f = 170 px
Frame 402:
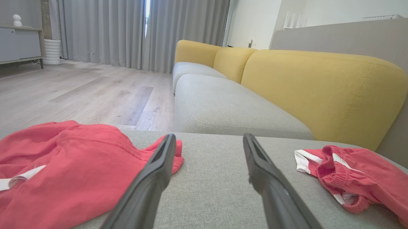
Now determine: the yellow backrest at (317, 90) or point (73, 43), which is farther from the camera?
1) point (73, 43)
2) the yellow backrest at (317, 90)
1) point (73, 43)

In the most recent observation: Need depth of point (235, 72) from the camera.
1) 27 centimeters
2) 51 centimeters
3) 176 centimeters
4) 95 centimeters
3) 176 centimeters

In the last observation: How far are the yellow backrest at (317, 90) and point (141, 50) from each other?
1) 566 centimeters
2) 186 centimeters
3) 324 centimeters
3) 324 centimeters

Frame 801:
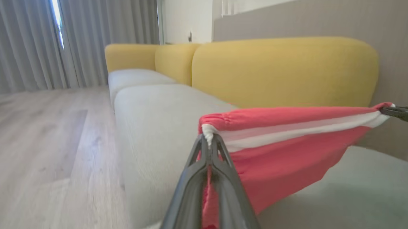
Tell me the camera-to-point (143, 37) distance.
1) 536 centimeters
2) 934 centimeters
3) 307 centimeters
3) 307 centimeters

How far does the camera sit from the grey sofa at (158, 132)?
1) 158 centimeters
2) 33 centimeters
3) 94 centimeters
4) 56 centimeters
4) 56 centimeters

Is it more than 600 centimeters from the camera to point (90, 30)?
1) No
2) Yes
1) No

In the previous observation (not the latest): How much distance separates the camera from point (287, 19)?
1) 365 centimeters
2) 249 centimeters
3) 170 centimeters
3) 170 centimeters

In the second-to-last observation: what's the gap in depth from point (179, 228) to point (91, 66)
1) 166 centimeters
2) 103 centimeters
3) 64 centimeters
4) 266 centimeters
4) 266 centimeters

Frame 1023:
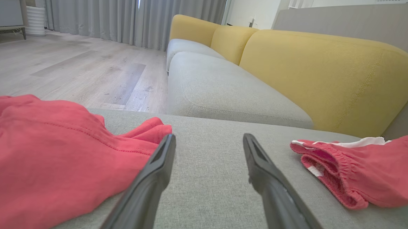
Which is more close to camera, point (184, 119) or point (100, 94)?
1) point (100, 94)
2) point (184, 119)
2) point (184, 119)

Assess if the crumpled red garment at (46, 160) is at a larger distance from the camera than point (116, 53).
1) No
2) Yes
1) No

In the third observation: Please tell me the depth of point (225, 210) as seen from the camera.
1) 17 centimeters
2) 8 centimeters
1) 17 centimeters

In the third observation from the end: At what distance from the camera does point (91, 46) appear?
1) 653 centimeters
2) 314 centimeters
2) 314 centimeters

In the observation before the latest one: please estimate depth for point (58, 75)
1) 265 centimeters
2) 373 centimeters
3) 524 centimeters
1) 265 centimeters

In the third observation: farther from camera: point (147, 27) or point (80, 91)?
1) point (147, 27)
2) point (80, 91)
1) point (147, 27)

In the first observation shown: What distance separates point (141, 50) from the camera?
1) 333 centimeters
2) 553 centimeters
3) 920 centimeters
1) 333 centimeters

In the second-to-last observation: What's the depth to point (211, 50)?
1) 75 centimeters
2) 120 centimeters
2) 120 centimeters

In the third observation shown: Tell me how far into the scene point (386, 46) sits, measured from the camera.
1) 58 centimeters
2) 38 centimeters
1) 58 centimeters

